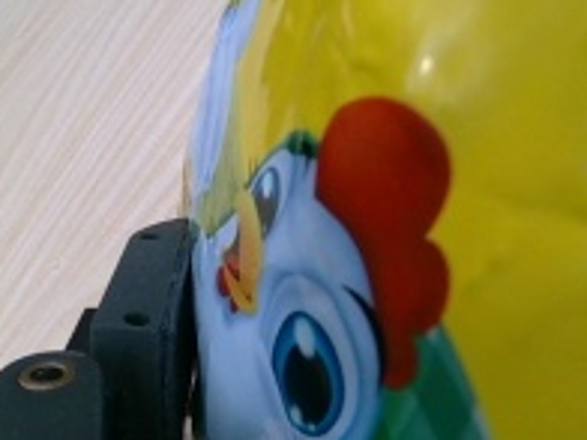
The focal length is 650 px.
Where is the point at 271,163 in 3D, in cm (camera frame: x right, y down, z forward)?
(-0.3, -0.7, 7.8)

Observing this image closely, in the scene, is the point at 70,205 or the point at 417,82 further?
the point at 70,205

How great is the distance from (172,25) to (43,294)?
13.3cm

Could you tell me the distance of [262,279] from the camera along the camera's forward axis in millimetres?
78

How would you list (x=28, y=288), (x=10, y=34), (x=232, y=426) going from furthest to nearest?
1. (x=10, y=34)
2. (x=28, y=288)
3. (x=232, y=426)

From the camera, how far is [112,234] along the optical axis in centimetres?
23.5

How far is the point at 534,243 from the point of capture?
53mm

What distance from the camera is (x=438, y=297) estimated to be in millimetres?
59

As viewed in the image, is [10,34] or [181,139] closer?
[181,139]

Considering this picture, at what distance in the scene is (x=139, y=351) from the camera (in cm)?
8.2

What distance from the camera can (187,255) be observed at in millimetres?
102

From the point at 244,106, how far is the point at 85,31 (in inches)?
10.53

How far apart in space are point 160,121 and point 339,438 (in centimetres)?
21.0

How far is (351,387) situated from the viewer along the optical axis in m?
0.066

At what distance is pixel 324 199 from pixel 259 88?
0.021 metres

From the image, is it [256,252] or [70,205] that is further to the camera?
[70,205]

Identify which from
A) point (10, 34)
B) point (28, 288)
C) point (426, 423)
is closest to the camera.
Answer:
point (426, 423)

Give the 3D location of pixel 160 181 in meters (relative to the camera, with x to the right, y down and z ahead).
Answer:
(-0.049, -0.014, 0.240)

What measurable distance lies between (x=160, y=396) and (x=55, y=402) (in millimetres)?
15

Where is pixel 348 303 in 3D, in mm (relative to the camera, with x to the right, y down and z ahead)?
(6, 9, 66)

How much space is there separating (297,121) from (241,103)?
0.051ft

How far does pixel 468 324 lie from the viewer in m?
0.056

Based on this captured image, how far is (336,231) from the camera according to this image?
0.220 ft
